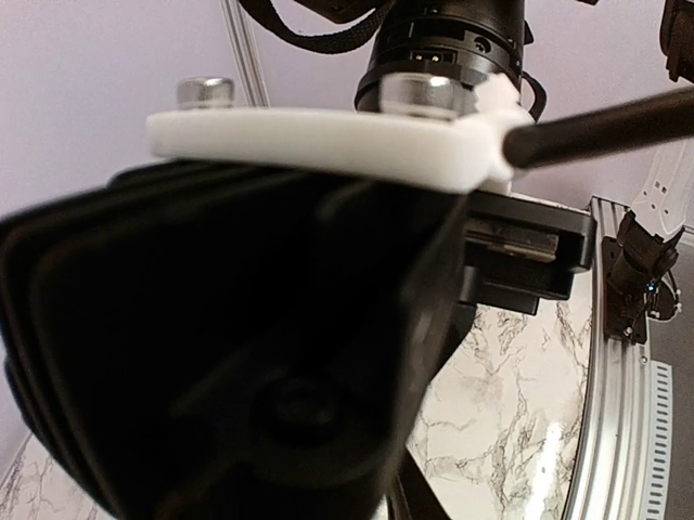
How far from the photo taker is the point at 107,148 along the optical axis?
48.0 cm

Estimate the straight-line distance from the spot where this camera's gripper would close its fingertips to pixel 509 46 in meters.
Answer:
0.14

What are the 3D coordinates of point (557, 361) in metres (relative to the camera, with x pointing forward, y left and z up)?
(0.404, -0.258, -0.118)

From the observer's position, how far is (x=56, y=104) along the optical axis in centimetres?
37.2

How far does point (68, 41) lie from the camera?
350mm

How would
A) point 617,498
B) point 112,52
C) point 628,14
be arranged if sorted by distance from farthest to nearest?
point 112,52 > point 628,14 > point 617,498

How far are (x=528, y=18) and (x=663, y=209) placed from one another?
343 mm

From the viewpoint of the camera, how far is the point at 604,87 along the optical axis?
43.9 centimetres

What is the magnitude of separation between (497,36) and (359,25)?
46mm

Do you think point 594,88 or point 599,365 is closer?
point 599,365

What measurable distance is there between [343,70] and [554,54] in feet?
1.27

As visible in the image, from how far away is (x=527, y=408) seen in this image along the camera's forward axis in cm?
37.2

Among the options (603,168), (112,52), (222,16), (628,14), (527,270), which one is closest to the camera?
(527,270)

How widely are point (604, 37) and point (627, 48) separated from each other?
4.0 cm

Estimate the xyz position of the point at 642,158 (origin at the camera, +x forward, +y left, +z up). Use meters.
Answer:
(0.488, -0.509, 0.192)

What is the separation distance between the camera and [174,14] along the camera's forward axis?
49.5 centimetres

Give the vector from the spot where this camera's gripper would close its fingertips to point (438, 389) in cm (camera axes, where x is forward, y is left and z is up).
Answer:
(31.3, -9.8, -9.0)

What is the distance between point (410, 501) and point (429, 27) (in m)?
0.13

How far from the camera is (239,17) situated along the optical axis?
609mm

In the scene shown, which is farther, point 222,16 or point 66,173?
point 222,16

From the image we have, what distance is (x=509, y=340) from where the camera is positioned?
43.5cm

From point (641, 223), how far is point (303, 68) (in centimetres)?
65.4

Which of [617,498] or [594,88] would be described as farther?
[594,88]

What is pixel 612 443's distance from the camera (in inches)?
12.58

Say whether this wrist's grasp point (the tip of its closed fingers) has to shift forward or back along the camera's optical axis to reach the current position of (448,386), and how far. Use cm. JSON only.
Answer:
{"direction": "forward", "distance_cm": 31.4}

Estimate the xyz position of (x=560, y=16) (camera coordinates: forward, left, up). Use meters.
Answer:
(0.398, -0.308, 0.375)

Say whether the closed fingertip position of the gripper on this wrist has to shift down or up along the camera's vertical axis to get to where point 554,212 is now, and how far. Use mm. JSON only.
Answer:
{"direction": "up", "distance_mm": 66}
